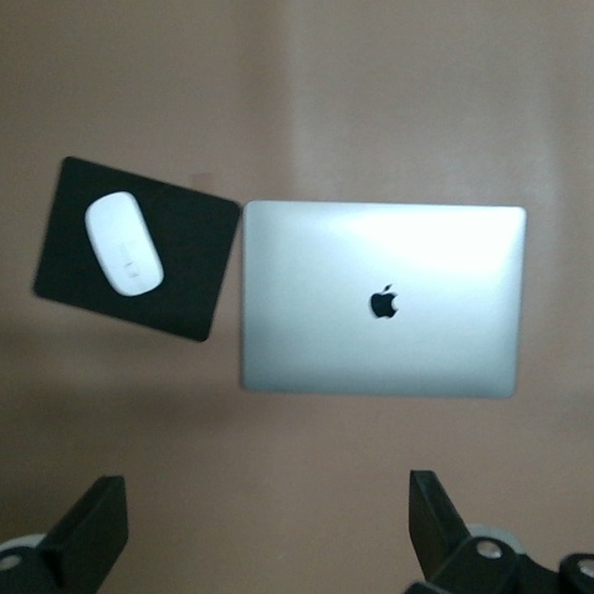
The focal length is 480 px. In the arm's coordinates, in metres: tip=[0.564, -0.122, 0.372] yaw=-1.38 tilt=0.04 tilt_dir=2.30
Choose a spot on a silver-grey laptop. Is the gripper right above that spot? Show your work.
Silver-grey laptop: pixel (369, 298)
Going straight down, the gripper lands at: (302, 321)
Error right in the image ≈ 0.074 m
Error up in the image ≈ 0.023 m
Image right, in the arm's axes = (cos(yaw), sin(yaw)) = (cos(-1.38), sin(-1.38)) = (0.190, -0.982)
Image up, in the arm's axes = (-sin(yaw), cos(yaw)) = (0.982, 0.190)
Move = error right · image right + error up · image up = 0.074 · (0.190, -0.982) + 0.023 · (0.982, 0.190) = (0.037, -0.068) m
New position = tip + move = (0.564, -0.122) + (0.037, -0.068) = (0.601, -0.190) m
Distance to move = √(0.037² + (-0.068)²) = 0.077 m
Lined up (within 0.02 m)? 0.077 ≥ 0.02, so no
